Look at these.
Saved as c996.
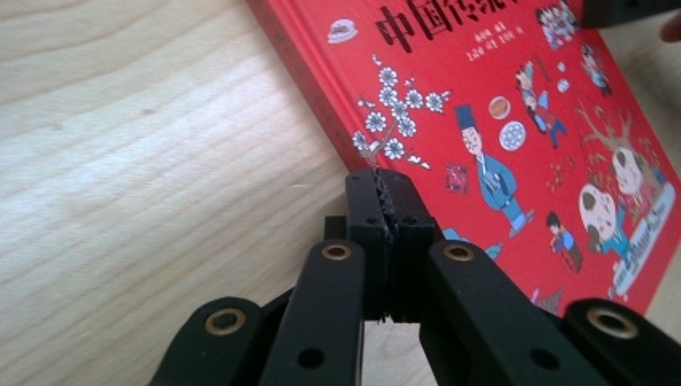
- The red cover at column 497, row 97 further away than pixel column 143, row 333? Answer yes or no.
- Yes.
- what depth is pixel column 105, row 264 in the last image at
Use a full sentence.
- The camera sees pixel column 105, row 264 in the last image at a depth of 8.0cm.
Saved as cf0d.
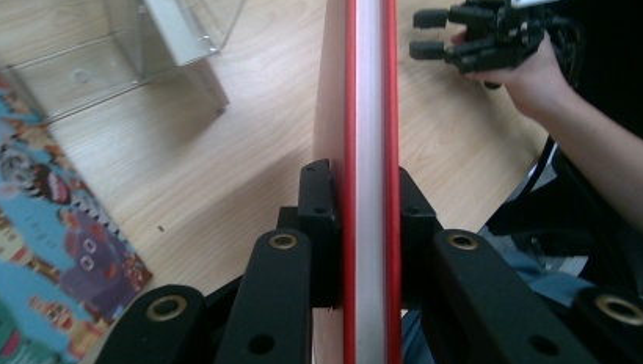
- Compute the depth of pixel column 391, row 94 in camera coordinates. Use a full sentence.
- The camera depth at pixel column 391, row 94 is 8.2cm.
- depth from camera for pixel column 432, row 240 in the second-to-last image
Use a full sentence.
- Pixel column 432, row 240 in the second-to-last image sits 7.5cm from the camera.
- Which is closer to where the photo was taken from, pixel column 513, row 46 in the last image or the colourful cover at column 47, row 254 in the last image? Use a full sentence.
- Depth-wise, of pixel column 513, row 46 in the last image and the colourful cover at column 47, row 254 in the last image, the nearer is the colourful cover at column 47, row 254 in the last image.
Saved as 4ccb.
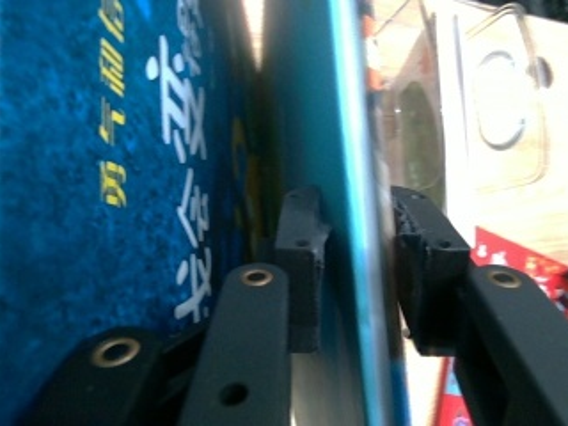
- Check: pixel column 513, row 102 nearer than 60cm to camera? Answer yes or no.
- Yes.
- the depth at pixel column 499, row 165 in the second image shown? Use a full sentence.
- Pixel column 499, row 165 in the second image shown lies at roughly 48.7cm from the camera.
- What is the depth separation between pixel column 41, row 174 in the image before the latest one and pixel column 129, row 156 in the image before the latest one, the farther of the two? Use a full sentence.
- Behind pixel column 41, row 174 in the image before the latest one, at a greater camera distance, sits pixel column 129, row 156 in the image before the latest one, by 6.4cm.
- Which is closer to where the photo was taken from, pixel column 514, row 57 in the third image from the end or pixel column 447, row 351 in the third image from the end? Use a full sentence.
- Weighing pixel column 514, row 57 in the third image from the end against pixel column 447, row 351 in the third image from the end for camera distance, the nearer is pixel column 447, row 351 in the third image from the end.
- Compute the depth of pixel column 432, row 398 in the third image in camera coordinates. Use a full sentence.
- The z-distance from the camera to pixel column 432, row 398 in the third image is 36.8cm.
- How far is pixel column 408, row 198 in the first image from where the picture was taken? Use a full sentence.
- The distance between the lens and pixel column 408, row 198 in the first image is 8.4cm.
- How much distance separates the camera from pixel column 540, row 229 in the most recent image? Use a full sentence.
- The range from the camera to pixel column 540, row 229 in the most recent image is 45.6cm.
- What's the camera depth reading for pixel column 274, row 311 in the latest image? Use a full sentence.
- Pixel column 274, row 311 in the latest image has a depth from the camera of 6.4cm.
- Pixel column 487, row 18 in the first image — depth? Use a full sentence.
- Pixel column 487, row 18 in the first image appears at a camera distance of 13.5cm.
